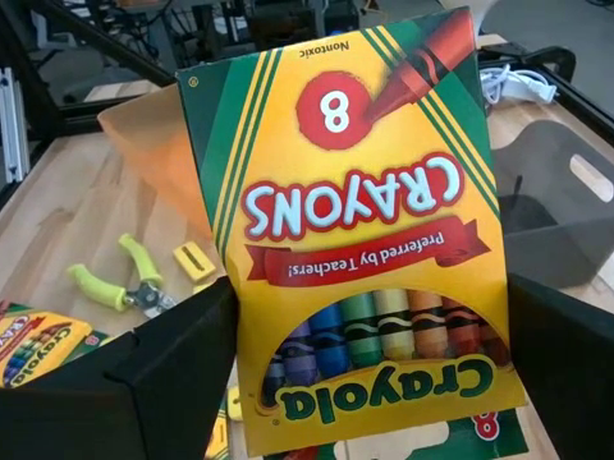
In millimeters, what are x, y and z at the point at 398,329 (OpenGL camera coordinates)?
(21, -23, -95)

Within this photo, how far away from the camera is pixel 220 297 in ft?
0.305

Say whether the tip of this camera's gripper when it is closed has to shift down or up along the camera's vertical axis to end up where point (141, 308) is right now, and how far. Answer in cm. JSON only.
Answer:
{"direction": "down", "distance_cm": 4.8}

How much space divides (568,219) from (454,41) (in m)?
0.343

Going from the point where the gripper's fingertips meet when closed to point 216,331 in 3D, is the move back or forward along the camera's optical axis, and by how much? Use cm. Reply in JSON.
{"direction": "back", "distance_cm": 2.0}

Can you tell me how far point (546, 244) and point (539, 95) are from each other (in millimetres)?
353

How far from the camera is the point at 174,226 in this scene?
1.472ft

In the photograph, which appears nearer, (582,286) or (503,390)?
(503,390)

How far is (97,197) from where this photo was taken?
507 mm

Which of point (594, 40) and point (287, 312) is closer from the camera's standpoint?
point (287, 312)

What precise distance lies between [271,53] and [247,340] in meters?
0.067

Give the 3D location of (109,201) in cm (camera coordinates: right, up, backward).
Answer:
(-22.7, 3.3, -49.8)

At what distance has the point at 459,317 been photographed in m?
0.094

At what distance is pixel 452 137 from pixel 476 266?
0.030m

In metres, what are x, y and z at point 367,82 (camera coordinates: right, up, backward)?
(0.014, 0.033, -0.093)

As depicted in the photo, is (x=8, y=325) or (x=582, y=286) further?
(x=8, y=325)

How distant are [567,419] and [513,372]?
0.019 m

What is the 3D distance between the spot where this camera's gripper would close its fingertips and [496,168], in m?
0.342

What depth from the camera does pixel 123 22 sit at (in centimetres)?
158.3

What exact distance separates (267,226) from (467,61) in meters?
0.059

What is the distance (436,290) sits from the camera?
0.095 meters

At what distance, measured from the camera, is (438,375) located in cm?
9.5

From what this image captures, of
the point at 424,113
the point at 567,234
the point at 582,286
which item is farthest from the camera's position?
the point at 582,286

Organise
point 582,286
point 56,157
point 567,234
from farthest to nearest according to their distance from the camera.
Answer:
point 56,157 > point 582,286 > point 567,234

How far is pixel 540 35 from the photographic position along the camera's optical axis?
2912 millimetres

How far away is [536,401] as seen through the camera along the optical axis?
8.6 cm

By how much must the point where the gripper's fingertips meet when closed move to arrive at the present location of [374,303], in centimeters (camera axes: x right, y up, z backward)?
(-0.3, 0.1, 1.3)
